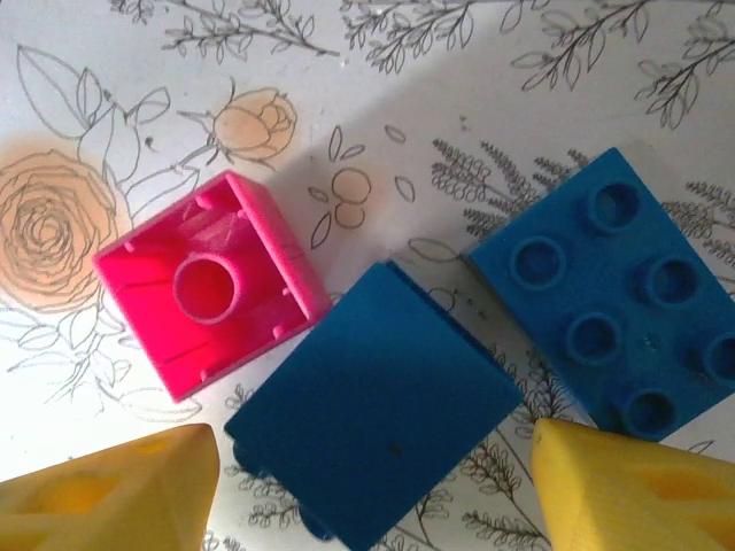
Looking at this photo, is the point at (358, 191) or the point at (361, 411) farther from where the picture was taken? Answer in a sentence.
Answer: For the point at (358, 191) versus the point at (361, 411), the deeper object is the point at (358, 191).
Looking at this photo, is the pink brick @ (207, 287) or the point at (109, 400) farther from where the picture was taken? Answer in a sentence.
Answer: For the pink brick @ (207, 287) versus the point at (109, 400), the deeper object is the point at (109, 400).
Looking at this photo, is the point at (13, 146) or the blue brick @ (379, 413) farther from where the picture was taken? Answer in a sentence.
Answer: For the point at (13, 146) versus the blue brick @ (379, 413), the deeper object is the point at (13, 146).
